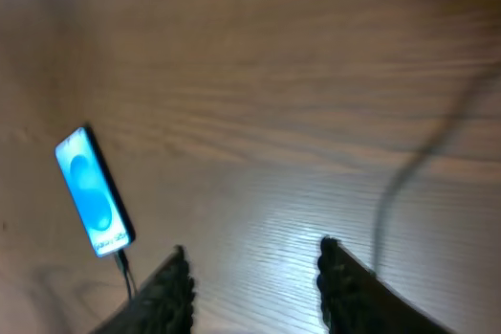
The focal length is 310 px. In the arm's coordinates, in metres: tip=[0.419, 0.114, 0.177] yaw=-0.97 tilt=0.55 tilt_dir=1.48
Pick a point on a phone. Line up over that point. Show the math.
Phone: at (85, 170)
Where the gripper would land: (340, 184)
Error right in the picture: about -0.308 m
Error up in the picture: about -0.006 m, after correcting for the viewing angle (in raw pixels, the point is above the landing spot)
Picture right, in the arm's axes = (cos(yaw), sin(yaw)) = (cos(-0.97), sin(-0.97)) = (0.565, -0.825)
Picture up, in the arm's axes = (-sin(yaw), cos(yaw)) = (0.825, 0.565)
Move = error right * picture right + error up * picture up = -0.308 * (0.565, -0.825) + (-0.006) * (0.825, 0.565) = (-0.179, 0.251) m
Target = tip + move = (0.419, 0.114) + (-0.179, 0.251) = (0.240, 0.365) m
Length of the move = sqrt((-0.179)^2 + 0.251^2) = 0.308 m
Lined up before moving (within 0.02 m)? 0.308 >= 0.02, so no
